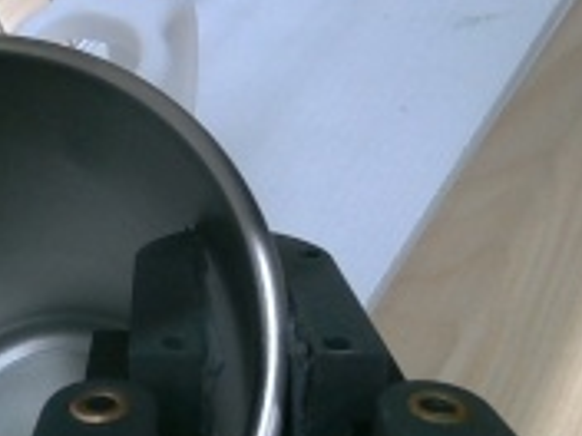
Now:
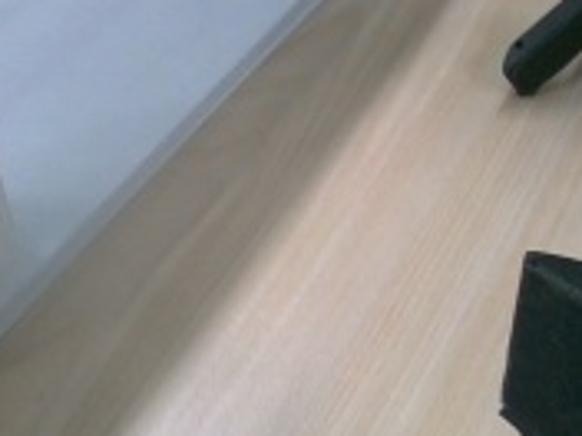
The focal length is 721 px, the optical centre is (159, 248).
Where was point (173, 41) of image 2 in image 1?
[369, 128]
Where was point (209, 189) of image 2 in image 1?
[442, 335]
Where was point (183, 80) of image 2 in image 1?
[392, 188]
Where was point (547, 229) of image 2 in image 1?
out of view
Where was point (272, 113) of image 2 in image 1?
[510, 212]
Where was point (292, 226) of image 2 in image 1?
[566, 388]
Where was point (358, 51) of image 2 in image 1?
out of view
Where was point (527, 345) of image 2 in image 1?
on the gripper
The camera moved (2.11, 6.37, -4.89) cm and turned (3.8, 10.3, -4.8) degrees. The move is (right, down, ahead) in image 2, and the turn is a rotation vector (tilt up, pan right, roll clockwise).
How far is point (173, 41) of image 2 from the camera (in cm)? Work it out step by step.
Same point in image 1: (369, 128)
Lens distortion: small
Without the rotation = (369, 128) rotated by (-3.8, -10.3, 4.8) degrees = (240, 192)
Parallax in y = 192 - 41 = 151 px
Pixels from centre = 192 - 248 = -56 px
Depth = (focal length * move down - pixels from centre * move ahead) / parallax = (721 * 6.37 - (-56) * (-4.89)) / 151 = (4592.77 - 273.84) / 151 = 4318.93 / 151 = 28.6 cm
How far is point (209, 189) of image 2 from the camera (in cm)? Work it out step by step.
Same point in image 1: (442, 335)
Lens distortion: small
Without the rotation = (442, 335) rotated by (-3.8, -10.3, 4.8) degrees = (293, 396)
Parallax in y = 396 - 189 = 207 px
Pixels from centre = 396 - 248 = 148 px
Depth = (focal length * move down - pixels from centre * move ahead) / parallax = (721 * 6.37 - 148 * (-4.89)) / 207 = (4592.77 - (-723.72)) / 207 = 5316.49 / 207 = 25.7 cm
